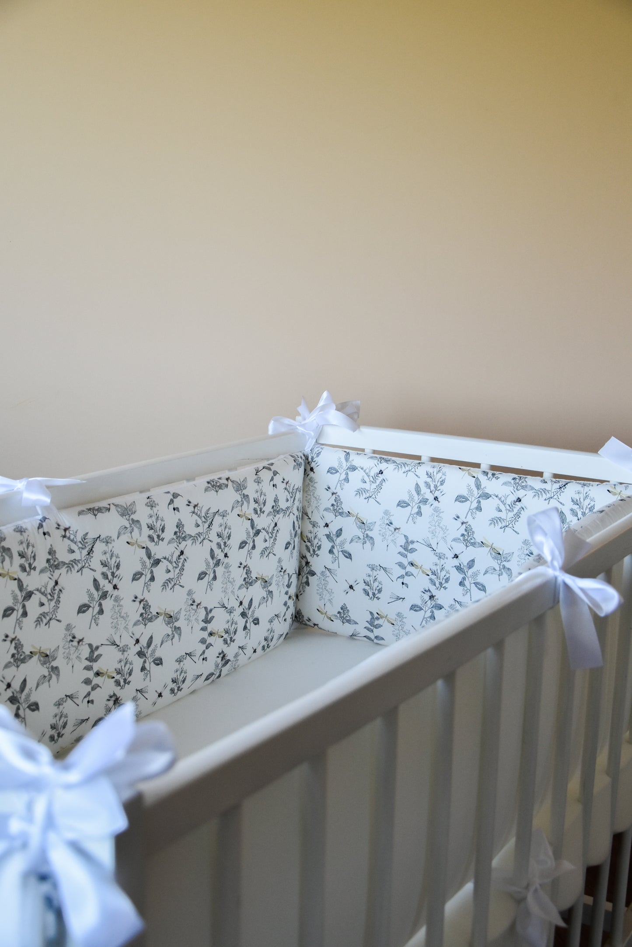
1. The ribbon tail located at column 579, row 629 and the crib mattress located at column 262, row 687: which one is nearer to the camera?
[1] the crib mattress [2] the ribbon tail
[2]
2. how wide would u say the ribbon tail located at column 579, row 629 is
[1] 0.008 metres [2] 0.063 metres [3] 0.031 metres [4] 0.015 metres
[3]
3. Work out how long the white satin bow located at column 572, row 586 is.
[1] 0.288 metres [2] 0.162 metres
[2]
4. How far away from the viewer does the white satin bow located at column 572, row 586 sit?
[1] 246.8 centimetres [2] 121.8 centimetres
[2]
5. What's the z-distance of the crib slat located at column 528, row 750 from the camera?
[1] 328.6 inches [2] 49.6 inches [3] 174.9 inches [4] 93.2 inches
[2]
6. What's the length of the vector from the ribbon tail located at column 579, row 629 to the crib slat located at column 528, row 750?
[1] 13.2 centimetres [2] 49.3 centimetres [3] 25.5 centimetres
[1]
